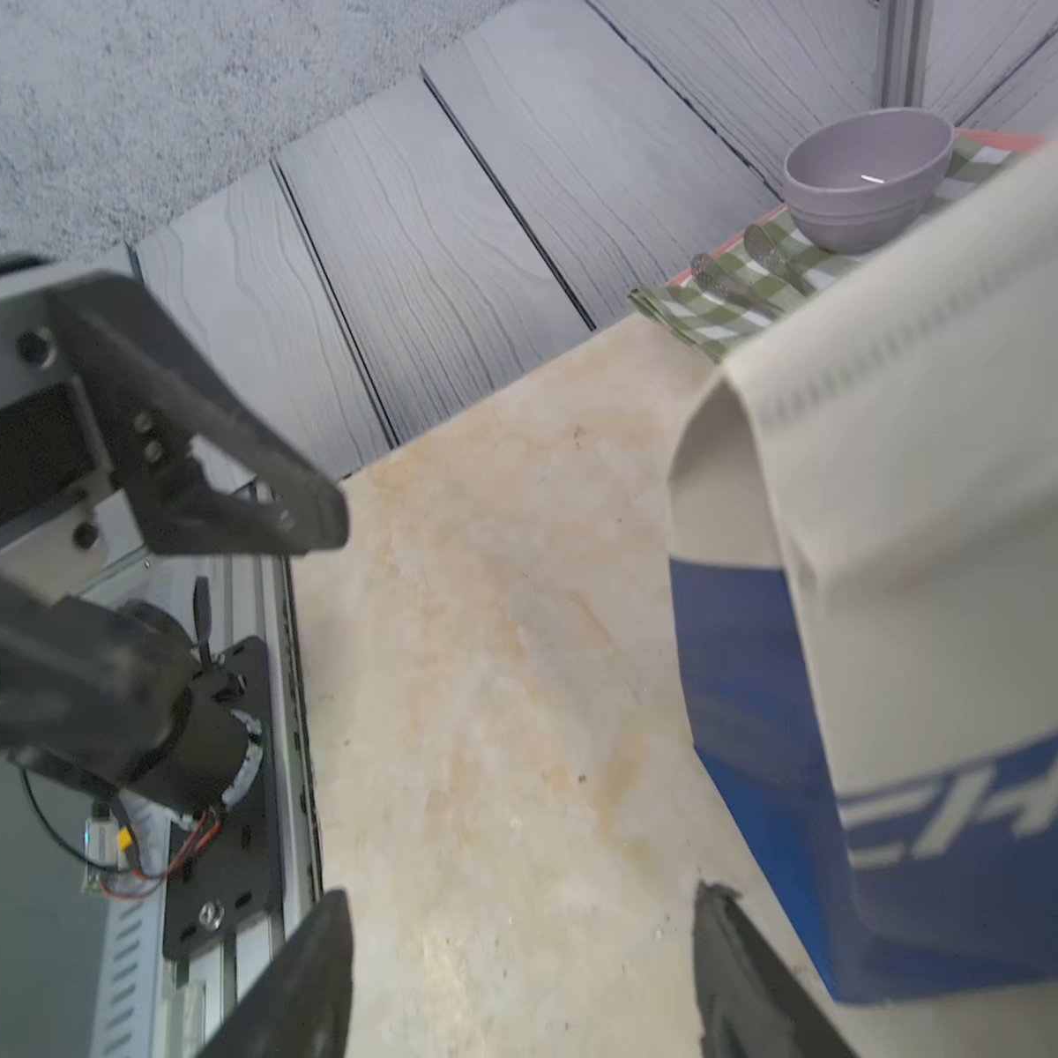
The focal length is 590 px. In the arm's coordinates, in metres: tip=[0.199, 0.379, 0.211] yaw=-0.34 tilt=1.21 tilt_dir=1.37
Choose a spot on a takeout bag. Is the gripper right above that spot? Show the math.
Takeout bag: pixel (992, 791)
Going straight down, the gripper lands at: (693, 1034)
Gap right in the image ~ 0.079 m
Gap up in the image ~ 0.017 m
Image right, in the arm's axes = (cos(yaw), sin(yaw)) = (cos(-0.34), sin(-0.34)) = (0.943, -0.333)
Image up, in the arm's axes = (-sin(yaw), cos(yaw)) = (0.333, 0.943)
Move = gap right * image right + gap up * image up = 0.079 * (0.943, -0.333) + 0.017 * (0.333, 0.943) = (0.080, -0.010) m
Goal = tip + move = (0.199, 0.379) + (0.080, -0.010) = (0.279, 0.369) m
Distance to move = sqrt(0.080**2 + (-0.010)**2) = 0.081 m
Lined up (within 0.02 m)? 0.081 >= 0.02, so no
